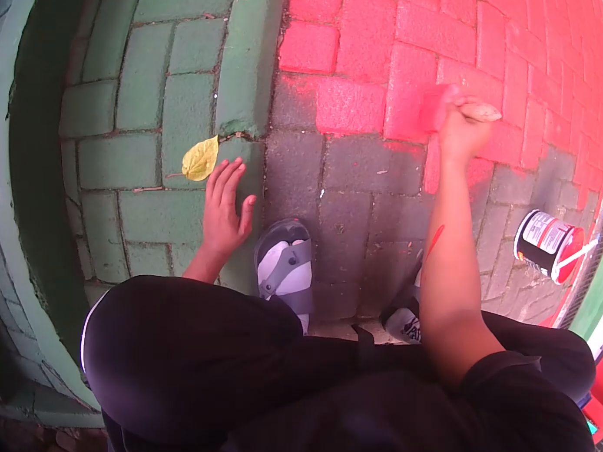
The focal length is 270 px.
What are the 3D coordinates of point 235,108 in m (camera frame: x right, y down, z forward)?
(-0.114, -0.191, 0.405)

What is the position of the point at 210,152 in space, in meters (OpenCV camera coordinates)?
(-0.162, -0.124, 0.435)

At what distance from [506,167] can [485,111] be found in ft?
1.240

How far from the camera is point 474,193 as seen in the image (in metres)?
0.528

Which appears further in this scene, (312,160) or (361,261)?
(361,261)

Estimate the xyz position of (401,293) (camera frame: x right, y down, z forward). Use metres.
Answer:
(0.245, 0.171, 0.619)

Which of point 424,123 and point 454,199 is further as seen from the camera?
point 424,123

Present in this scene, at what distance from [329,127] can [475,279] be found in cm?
34.9

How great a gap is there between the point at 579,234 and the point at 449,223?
23.69 inches

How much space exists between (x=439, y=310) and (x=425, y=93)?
0.410m

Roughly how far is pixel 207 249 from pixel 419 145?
0.445 meters

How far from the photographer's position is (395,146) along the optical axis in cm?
47.9

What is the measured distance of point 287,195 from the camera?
19.39 inches

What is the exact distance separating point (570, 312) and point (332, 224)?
1791mm

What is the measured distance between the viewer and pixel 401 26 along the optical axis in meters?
0.389

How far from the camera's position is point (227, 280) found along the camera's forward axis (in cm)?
52.3

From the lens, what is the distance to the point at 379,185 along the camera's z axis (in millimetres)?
503

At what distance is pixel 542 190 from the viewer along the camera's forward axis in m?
0.568

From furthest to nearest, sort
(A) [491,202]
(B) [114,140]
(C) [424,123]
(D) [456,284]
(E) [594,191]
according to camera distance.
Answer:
(E) [594,191] → (A) [491,202] → (C) [424,123] → (B) [114,140] → (D) [456,284]

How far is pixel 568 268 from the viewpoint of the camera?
43.9cm

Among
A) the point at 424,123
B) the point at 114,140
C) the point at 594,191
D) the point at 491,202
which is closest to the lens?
the point at 114,140

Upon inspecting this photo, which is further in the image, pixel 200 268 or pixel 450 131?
pixel 200 268

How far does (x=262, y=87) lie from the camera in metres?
0.401
